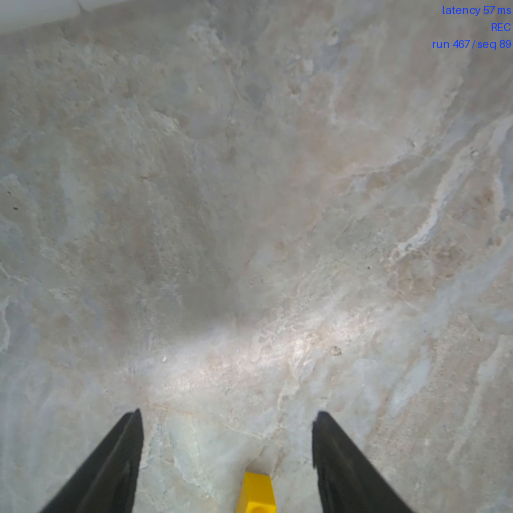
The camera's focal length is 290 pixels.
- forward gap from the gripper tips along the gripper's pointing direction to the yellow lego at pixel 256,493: 3cm
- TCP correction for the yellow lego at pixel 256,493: Right: 2cm, down: 9cm
